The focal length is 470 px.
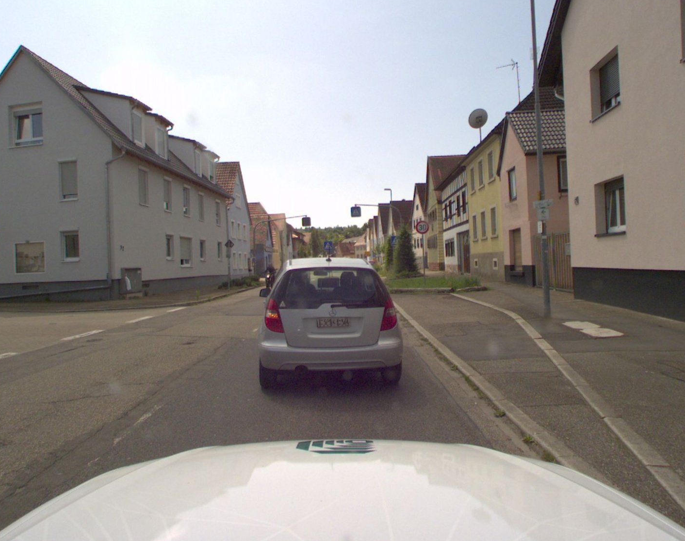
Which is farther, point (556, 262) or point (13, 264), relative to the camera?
point (13, 264)

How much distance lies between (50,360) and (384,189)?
40.5 m

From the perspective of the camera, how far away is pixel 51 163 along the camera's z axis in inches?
795

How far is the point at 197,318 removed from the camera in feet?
43.5

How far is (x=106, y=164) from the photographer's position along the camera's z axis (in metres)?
19.5

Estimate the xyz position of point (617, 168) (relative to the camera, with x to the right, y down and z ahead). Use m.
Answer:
(6.09, -2.25, 10.62)

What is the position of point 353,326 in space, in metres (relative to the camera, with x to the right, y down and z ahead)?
(0.11, 0.64, 5.49)

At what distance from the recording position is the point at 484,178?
25.9m

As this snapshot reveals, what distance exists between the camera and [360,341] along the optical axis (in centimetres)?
552

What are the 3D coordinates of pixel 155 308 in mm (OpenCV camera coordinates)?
(-6973, 1387, 17249)

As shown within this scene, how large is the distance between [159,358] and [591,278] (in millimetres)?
10500

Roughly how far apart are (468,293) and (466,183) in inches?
551

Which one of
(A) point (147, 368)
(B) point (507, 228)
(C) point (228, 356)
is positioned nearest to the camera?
(A) point (147, 368)

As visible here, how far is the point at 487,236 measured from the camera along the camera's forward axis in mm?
25886

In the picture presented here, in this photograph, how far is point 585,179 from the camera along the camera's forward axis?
12318 millimetres

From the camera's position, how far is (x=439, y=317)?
11979mm

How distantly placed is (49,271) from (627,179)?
21558 millimetres

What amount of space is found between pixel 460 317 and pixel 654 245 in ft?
14.0

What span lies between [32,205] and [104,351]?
1595 centimetres

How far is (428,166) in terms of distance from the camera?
158 ft

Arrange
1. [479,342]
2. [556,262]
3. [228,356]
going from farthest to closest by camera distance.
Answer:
1. [556,262]
2. [479,342]
3. [228,356]

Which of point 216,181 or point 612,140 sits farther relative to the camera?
point 216,181
